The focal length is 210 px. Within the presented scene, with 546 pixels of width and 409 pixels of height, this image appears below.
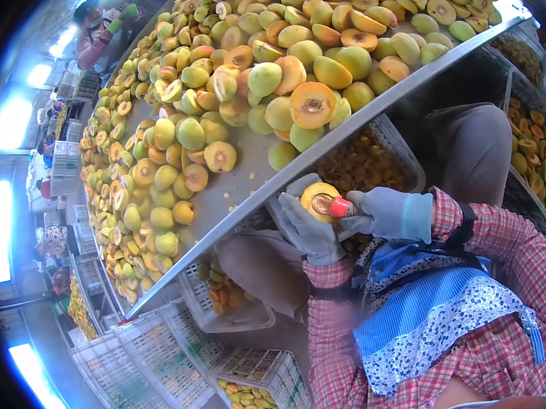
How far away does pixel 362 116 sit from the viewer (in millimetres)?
255

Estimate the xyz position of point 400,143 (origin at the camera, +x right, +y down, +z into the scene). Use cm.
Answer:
(27.3, -13.5, 38.2)

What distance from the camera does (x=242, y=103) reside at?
353 millimetres

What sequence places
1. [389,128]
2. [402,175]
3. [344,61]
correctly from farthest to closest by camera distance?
[402,175]
[389,128]
[344,61]

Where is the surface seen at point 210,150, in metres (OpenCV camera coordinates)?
(-0.116, -0.098, 0.369)

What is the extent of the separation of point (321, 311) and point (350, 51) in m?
0.41

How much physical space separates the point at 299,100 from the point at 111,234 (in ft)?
2.31

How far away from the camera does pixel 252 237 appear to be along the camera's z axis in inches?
16.31

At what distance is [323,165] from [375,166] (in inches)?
6.12

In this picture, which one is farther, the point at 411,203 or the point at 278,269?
the point at 278,269

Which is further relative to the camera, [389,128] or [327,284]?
[389,128]

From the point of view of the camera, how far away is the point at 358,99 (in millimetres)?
274

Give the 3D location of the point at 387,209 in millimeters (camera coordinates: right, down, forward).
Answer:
(136, 6, 224)

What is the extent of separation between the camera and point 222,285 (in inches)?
28.40

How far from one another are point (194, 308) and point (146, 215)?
1.310 ft

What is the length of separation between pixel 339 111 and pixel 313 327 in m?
0.33

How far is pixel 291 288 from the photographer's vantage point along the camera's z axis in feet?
1.18

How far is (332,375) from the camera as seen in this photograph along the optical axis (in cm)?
21.5

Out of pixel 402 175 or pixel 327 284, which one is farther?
pixel 402 175

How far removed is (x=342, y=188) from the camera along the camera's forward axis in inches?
23.97

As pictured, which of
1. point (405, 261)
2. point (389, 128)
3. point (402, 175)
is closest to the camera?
point (405, 261)

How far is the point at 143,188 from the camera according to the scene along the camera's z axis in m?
0.48

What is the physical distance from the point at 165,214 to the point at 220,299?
428 millimetres
